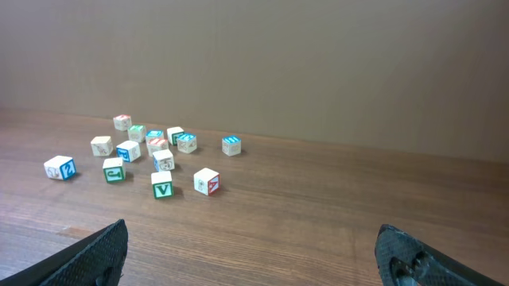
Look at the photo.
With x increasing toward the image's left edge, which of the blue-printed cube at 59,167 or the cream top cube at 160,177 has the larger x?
the blue-printed cube
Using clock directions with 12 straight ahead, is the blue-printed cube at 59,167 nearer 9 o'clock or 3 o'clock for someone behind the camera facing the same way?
9 o'clock
